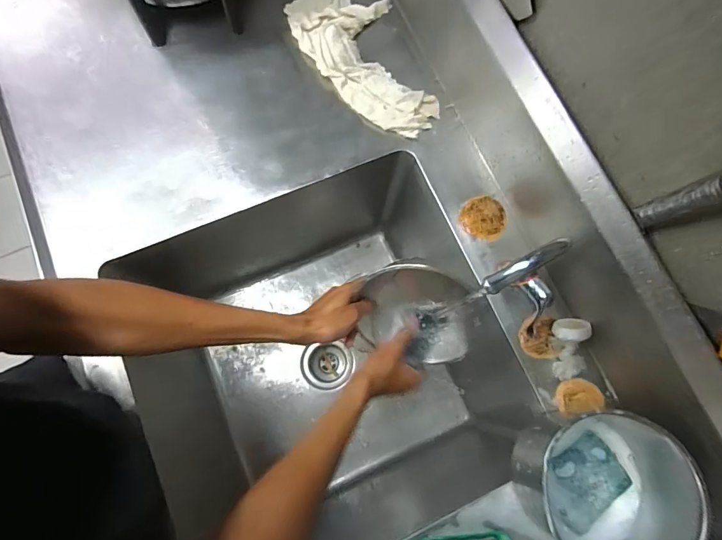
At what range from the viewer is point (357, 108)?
65.1 cm

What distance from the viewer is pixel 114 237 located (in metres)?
0.58

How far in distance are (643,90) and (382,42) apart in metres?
0.44

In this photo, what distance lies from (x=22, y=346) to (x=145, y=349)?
0.10 meters

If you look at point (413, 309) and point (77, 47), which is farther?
point (77, 47)

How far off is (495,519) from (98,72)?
2.958ft

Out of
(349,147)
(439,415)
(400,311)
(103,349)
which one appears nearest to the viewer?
(103,349)

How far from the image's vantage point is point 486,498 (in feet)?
1.69

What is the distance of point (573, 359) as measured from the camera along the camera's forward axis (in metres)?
0.55

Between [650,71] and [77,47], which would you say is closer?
[650,71]

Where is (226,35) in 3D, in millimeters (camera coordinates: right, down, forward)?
(-231, -400, 678)

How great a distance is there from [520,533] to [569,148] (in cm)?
49.3

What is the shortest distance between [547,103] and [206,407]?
0.76 meters

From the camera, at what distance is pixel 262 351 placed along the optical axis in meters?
0.88

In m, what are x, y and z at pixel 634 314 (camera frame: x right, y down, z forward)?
(0.359, 0.059, 0.519)

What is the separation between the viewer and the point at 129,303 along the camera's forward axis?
380mm

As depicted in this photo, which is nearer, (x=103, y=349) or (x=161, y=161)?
(x=103, y=349)

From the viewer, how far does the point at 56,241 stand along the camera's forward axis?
0.57m

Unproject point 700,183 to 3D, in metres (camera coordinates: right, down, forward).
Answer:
(0.306, -0.077, 0.360)

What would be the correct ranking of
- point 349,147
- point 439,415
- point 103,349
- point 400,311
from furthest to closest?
point 439,415
point 349,147
point 400,311
point 103,349

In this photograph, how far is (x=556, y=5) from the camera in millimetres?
455

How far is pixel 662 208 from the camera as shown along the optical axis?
40.7 cm

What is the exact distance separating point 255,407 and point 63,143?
592 millimetres
